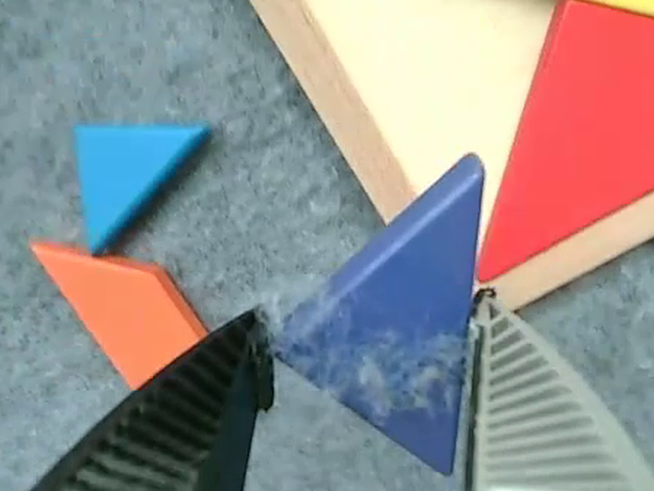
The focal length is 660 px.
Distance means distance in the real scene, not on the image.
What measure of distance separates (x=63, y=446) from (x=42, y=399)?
1.7cm

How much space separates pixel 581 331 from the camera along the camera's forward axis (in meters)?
0.178

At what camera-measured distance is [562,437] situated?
0.295ft

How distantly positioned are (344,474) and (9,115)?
138mm

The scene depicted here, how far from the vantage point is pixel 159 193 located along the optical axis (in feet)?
0.583

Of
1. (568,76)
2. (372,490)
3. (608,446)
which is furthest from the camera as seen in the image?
(372,490)

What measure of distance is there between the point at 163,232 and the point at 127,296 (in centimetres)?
2.0

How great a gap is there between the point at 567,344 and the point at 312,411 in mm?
73

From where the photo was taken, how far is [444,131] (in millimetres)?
164

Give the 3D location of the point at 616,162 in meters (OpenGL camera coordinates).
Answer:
(0.068, 0.019, -0.155)

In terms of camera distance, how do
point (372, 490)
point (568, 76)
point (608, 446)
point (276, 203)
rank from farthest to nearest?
point (372, 490)
point (276, 203)
point (568, 76)
point (608, 446)

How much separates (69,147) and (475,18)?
0.110 meters

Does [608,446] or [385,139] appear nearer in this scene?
[608,446]

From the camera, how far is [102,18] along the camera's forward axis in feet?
0.543

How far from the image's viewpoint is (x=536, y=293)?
0.546ft

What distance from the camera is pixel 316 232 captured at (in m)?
0.176

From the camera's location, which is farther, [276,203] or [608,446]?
[276,203]

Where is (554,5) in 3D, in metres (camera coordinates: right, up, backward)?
(0.053, 0.056, -0.153)

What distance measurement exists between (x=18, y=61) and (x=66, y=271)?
56 millimetres

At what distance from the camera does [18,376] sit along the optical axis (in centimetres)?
19.7

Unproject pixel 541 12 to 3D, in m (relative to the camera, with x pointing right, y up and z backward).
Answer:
(0.050, 0.055, -0.154)

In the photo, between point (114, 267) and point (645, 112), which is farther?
point (114, 267)

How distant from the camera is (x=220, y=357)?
0.371 ft
